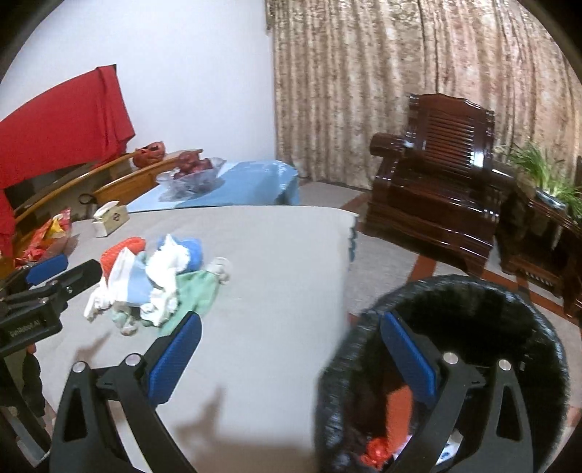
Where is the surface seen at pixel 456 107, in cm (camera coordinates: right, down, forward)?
(121.8, -103.3, 105.7)

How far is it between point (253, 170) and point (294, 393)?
897 millimetres

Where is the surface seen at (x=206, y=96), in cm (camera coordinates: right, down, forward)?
(-77.4, -138.4, 158.9)

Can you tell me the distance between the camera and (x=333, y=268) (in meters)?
0.343

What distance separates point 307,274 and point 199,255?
0.185m

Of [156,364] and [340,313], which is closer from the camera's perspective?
[156,364]

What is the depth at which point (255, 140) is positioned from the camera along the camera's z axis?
2.249 meters

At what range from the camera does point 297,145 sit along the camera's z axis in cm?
234.1

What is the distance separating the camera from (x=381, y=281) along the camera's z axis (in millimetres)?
1008

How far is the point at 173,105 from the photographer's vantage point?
1385mm

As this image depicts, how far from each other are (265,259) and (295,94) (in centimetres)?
237.1

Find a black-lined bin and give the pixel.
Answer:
(538, 328)

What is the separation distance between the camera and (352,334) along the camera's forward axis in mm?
204

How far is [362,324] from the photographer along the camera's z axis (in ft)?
0.694

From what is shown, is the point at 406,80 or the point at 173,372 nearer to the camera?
the point at 173,372

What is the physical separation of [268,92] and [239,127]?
639mm

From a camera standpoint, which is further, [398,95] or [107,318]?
[398,95]

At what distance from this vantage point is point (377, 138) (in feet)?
3.535
